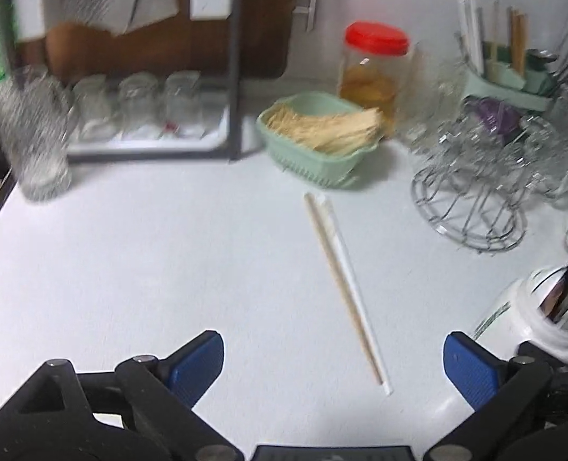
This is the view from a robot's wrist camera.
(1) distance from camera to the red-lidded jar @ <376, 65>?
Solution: Depth: 49.8 centimeters.
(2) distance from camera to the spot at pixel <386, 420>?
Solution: Depth: 30.4 centimeters.
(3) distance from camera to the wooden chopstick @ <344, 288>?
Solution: Depth: 39.8 centimeters.
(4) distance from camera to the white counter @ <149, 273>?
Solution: Depth: 39.3 centimeters.
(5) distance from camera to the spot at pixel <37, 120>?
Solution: Depth: 40.0 centimeters.
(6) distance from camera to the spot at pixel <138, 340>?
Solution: Depth: 34.1 centimeters.
